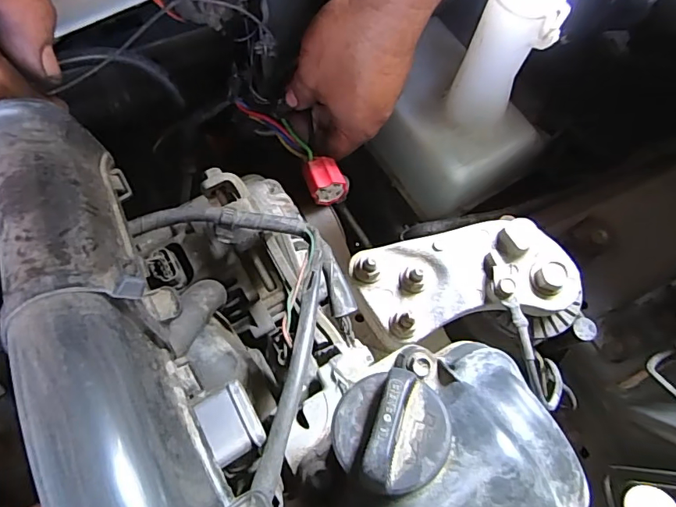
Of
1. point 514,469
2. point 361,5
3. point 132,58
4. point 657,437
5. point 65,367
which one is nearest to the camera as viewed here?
point 65,367

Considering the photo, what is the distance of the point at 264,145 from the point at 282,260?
0.927 feet

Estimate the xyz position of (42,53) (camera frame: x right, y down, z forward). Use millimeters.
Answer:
(-134, -91, 221)

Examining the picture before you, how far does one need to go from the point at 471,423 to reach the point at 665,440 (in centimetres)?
24.3

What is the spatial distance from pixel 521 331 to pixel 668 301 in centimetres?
15.1

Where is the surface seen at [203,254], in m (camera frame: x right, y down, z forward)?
(-0.095, 0.001, 0.342)

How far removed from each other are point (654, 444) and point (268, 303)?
12.42 inches

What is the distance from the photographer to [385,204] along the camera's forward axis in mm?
472

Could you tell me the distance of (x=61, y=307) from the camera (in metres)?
0.139

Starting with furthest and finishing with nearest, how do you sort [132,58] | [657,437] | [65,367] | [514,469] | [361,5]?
[132,58], [657,437], [361,5], [514,469], [65,367]

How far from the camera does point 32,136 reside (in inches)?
7.69

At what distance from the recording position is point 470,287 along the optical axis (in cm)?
31.2

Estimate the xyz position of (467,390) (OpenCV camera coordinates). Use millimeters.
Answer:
(62, 66, 236)

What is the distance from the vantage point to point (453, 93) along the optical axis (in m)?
0.393

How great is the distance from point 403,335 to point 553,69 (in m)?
0.303

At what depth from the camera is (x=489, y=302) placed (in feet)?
1.008

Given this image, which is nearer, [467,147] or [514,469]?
[514,469]

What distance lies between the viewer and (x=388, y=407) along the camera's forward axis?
0.615ft

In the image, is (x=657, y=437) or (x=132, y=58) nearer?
(x=657, y=437)

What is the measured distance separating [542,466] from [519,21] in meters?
0.251

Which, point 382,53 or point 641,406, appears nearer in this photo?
point 382,53

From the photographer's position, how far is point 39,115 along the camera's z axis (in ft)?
0.643

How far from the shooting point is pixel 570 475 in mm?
220
